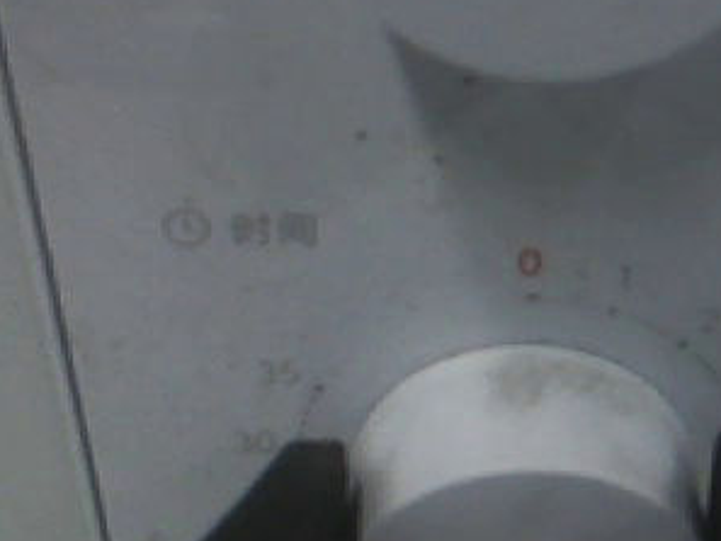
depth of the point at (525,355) Roughly 11.9 centimeters.
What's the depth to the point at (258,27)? I'd estimate 10.5 centimeters.
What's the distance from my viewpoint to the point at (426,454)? Looks like 11.4 centimeters.
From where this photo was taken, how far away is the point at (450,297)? Depth: 11.8 centimeters.
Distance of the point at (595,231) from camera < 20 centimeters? yes
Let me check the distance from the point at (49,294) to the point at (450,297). It comes to 3.9 centimeters.
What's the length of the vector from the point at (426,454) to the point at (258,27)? Around 4.2 centimeters.
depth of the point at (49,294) It's about 12.4 centimeters away.
